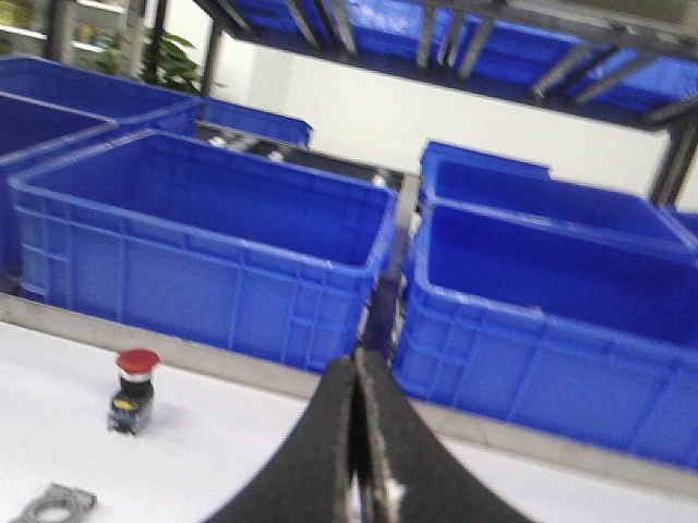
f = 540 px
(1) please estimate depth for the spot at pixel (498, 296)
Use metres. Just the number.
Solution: 0.874
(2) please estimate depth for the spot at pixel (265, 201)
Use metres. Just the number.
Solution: 0.875
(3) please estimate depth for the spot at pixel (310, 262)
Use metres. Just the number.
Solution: 0.566
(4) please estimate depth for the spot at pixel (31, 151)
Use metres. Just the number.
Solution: 0.692
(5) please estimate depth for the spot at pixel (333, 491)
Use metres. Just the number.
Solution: 0.067
